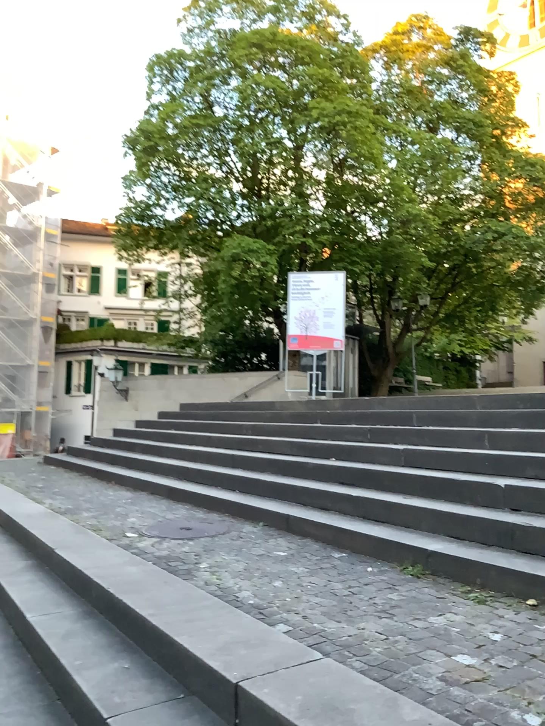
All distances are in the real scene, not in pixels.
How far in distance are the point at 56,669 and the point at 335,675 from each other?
1.24 metres

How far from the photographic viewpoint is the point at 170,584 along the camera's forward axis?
2.86m

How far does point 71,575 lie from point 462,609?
221cm

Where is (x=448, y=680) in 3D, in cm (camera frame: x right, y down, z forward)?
(55, 101, 188)

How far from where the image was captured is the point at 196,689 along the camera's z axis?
201 centimetres

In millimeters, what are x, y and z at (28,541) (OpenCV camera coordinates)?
(-1725, 1326, 4293)

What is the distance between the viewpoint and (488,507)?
3.54 meters

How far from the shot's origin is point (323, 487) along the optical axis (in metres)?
4.79

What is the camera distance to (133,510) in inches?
192

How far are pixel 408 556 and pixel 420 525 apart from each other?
0.29 meters

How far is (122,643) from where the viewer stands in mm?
2531

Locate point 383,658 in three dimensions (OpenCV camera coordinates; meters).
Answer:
(0.38, 1.03, 2.06)

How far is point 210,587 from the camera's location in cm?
291

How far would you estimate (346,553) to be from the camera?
3.61 metres

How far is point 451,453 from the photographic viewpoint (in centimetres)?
441
